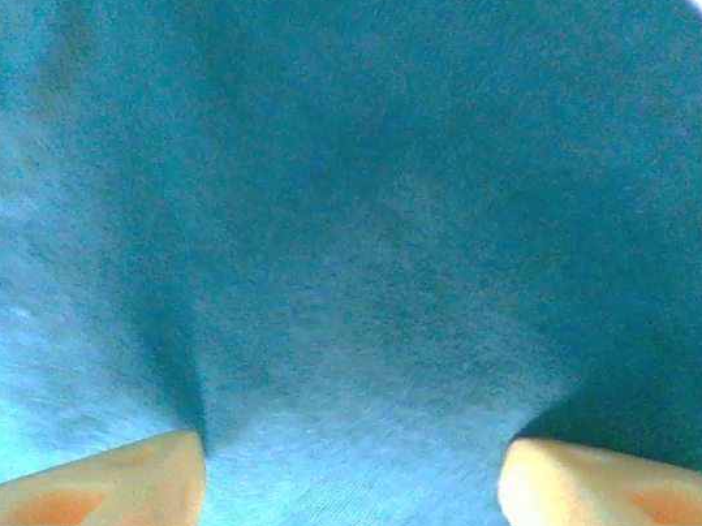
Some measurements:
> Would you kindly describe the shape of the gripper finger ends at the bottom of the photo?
The finger ends are tapered, with blunt, rounded tips.
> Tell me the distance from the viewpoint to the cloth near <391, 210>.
It's roughly 7.7 cm from the lens.
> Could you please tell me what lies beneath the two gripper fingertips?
A piece of fabric lies beneath the two gripper fingertips.
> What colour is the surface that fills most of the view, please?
The surface is a teal blue.
